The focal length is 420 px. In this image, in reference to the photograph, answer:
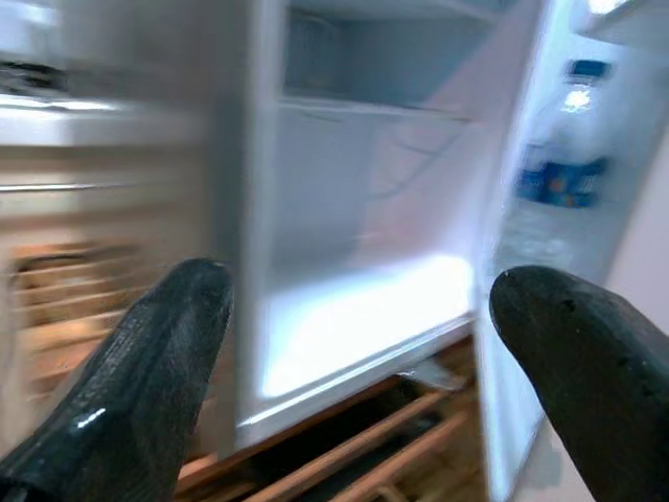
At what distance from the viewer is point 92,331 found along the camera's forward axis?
0.41 m

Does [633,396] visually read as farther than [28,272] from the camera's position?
No

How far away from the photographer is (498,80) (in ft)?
1.56

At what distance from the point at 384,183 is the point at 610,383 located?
0.52 metres

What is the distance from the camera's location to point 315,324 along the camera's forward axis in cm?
41.1

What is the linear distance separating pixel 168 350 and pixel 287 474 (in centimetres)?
28.8

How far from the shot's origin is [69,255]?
1.796 feet

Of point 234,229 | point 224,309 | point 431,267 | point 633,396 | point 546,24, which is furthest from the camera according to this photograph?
point 431,267

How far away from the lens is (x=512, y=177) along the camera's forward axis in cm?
47.6

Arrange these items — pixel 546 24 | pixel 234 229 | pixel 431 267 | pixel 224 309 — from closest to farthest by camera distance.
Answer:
1. pixel 224 309
2. pixel 234 229
3. pixel 546 24
4. pixel 431 267

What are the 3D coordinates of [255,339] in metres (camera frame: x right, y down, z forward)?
(-0.055, 0.064, 0.292)

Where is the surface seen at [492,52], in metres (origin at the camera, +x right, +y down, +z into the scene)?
(0.178, -0.219, 0.473)

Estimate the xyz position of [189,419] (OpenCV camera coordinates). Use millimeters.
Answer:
(-27, 32, 77)

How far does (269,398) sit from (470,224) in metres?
0.34

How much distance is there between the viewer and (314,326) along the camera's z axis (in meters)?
0.41

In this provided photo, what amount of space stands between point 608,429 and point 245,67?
0.21 meters

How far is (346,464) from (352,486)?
17 mm

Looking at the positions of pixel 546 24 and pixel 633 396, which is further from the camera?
pixel 546 24

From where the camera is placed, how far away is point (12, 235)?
0.54 metres

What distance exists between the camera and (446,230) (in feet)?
1.84

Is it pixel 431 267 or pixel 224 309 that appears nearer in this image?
pixel 224 309

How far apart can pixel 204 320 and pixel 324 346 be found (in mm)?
312

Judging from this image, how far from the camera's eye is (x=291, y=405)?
33.0cm
